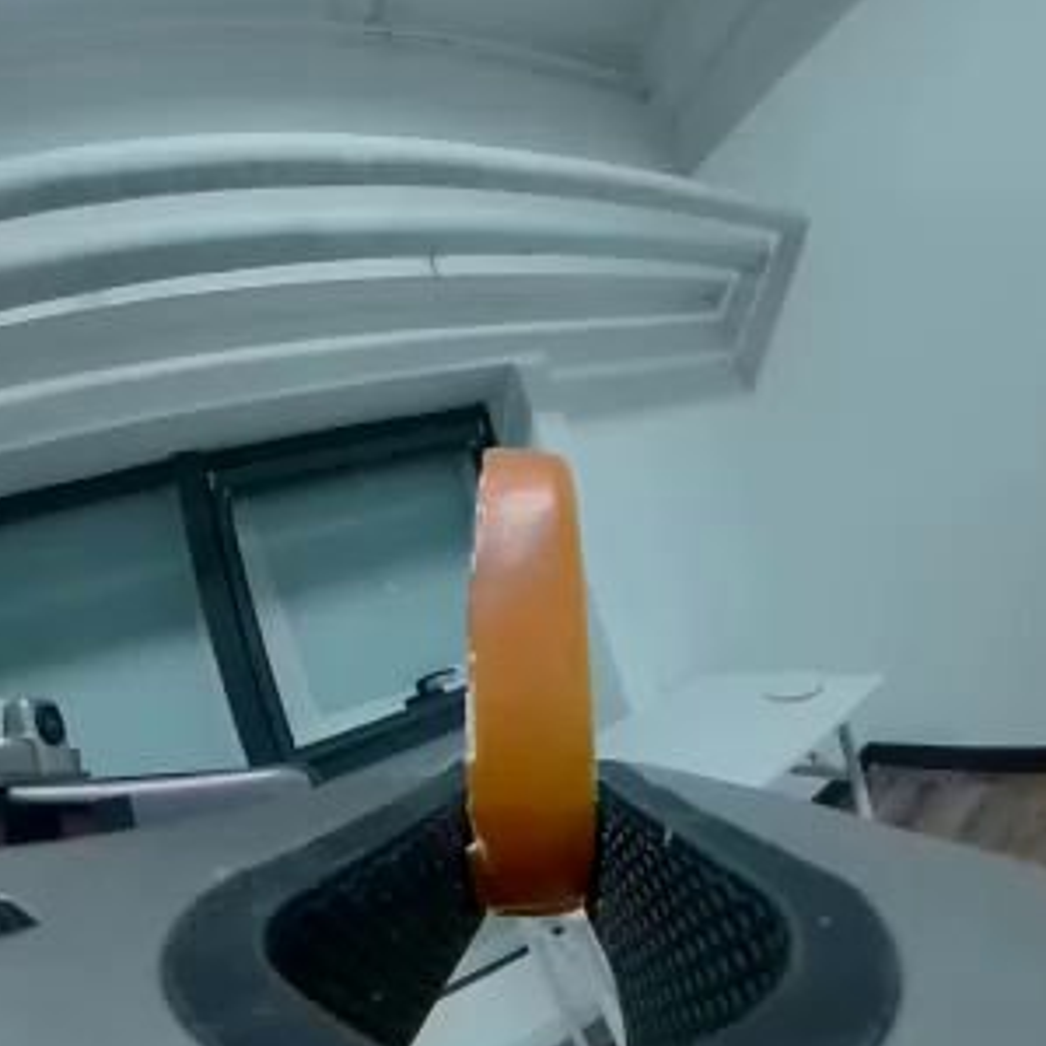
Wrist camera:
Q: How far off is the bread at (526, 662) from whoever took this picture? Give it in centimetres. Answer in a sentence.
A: The bread at (526, 662) sits about 9.6 centimetres away.
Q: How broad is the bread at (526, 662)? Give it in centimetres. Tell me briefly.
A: Around 2.3 centimetres, I'd say.
